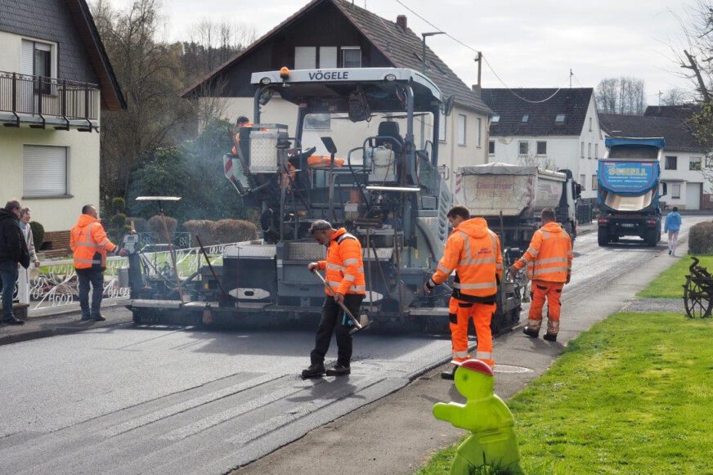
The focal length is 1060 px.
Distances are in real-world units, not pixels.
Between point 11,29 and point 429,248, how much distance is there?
16.6m

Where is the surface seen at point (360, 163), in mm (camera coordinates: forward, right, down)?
(13954, 59, -970)

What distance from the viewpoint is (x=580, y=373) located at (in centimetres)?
1041

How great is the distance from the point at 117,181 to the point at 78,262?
28.4m

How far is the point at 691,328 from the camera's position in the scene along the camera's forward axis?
44.4 ft

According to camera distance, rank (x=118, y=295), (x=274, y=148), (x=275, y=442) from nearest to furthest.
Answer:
(x=275, y=442) < (x=274, y=148) < (x=118, y=295)

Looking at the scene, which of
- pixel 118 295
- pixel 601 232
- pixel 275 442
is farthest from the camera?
pixel 601 232

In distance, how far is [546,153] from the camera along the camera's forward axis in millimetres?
73780

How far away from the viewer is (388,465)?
6942 mm

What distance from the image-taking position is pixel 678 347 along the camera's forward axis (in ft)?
38.1

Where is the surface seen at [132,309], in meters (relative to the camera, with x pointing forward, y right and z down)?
(14.33, -3.04, 0.98)

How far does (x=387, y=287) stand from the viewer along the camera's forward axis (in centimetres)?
1314

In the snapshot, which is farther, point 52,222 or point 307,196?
point 52,222

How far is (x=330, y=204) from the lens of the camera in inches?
543

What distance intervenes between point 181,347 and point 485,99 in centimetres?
6900

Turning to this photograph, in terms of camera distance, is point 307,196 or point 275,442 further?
point 307,196

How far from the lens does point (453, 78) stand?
48778mm

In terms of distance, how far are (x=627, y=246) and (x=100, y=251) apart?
87.5ft

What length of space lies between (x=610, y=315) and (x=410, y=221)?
163 inches

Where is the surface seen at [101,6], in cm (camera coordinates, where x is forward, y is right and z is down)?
(4852, -1167, -1061)

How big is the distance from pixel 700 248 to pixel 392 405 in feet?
84.0

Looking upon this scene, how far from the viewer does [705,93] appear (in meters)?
14.0

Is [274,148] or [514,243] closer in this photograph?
[274,148]
